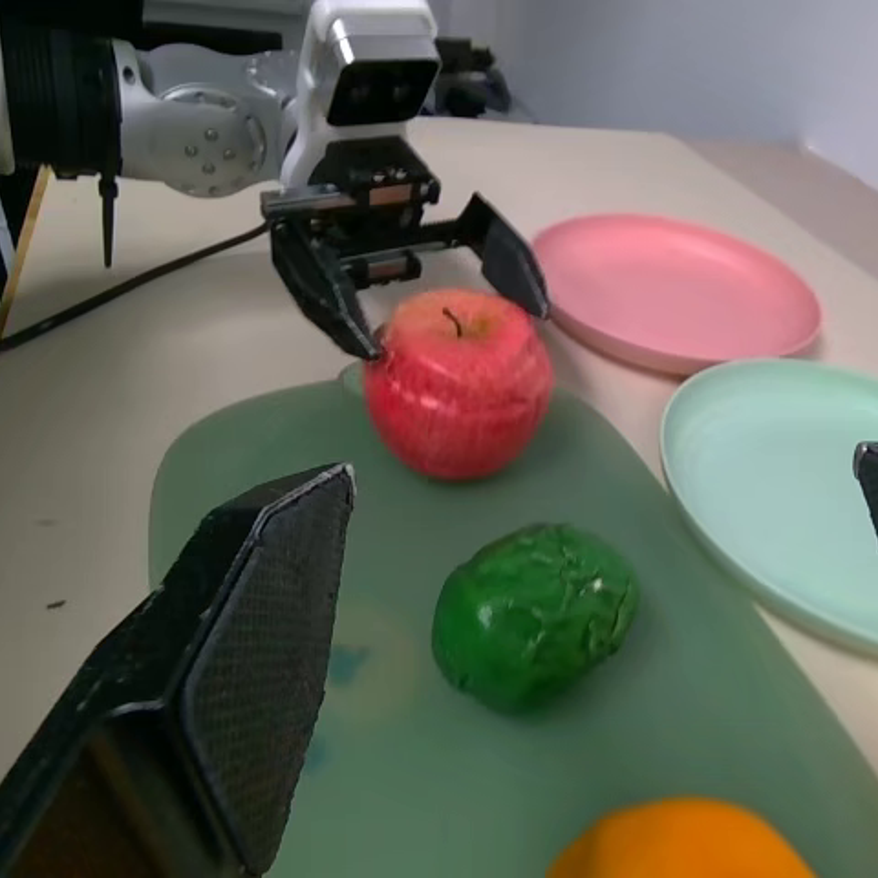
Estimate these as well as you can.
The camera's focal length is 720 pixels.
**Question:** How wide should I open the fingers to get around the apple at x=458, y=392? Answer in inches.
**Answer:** Probably around 3 in.

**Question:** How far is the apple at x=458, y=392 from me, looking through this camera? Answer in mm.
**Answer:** Depth: 276 mm.

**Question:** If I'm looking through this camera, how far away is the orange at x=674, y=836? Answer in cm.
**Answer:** Roughly 17 cm from the viewpoint.

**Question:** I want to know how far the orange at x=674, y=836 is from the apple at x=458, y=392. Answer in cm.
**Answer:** Around 17 cm, point to point.

